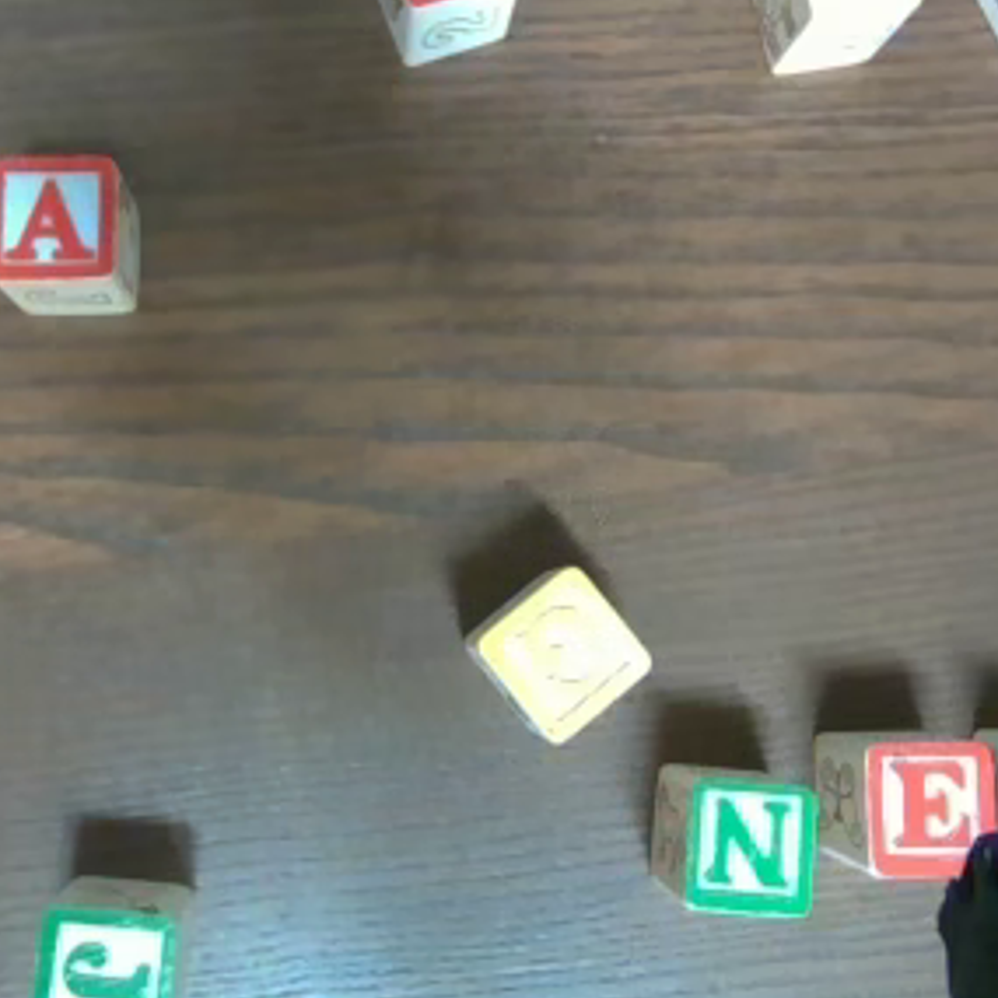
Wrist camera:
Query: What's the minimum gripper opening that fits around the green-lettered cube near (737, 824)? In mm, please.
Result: 37
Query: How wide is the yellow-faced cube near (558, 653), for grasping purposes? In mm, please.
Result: 31
